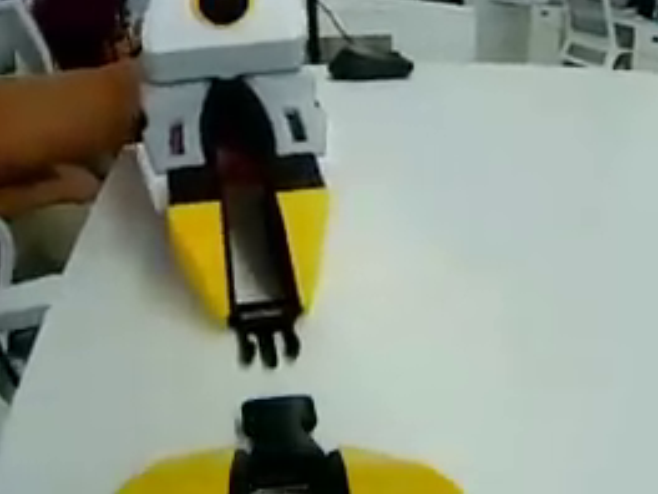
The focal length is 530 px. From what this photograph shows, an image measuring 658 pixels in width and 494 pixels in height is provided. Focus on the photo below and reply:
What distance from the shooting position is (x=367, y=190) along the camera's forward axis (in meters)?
0.300

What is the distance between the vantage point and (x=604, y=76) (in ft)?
2.225

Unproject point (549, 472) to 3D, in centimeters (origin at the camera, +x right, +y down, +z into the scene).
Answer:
(6.1, 6.2, 12.8)

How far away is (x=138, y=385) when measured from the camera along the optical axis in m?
0.157

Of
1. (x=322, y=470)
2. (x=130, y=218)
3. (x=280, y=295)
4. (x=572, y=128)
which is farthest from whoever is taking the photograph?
(x=572, y=128)

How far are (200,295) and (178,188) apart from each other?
0.140 ft

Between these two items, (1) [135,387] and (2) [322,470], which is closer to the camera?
(2) [322,470]

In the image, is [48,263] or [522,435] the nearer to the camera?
[522,435]

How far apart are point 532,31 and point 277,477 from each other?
13.523 feet

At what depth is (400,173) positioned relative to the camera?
1.063 feet

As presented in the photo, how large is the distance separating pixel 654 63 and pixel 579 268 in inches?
122.50

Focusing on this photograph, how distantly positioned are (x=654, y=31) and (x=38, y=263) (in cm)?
321.6

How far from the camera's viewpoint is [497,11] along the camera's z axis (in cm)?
404.2

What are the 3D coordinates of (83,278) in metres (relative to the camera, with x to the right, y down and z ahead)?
(-0.106, 0.014, 0.213)

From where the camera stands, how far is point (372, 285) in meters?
0.212

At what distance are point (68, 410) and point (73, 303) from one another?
0.207 feet

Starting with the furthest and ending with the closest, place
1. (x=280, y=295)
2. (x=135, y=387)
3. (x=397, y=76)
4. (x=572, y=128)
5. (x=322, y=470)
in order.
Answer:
1. (x=397, y=76)
2. (x=572, y=128)
3. (x=280, y=295)
4. (x=135, y=387)
5. (x=322, y=470)

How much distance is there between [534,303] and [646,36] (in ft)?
10.621

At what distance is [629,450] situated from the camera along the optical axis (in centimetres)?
13.2

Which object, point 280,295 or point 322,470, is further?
point 280,295

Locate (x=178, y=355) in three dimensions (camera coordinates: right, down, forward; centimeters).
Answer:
(-5.0, 3.7, 17.1)

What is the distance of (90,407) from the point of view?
0.479ft

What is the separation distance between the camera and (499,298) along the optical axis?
20.4cm
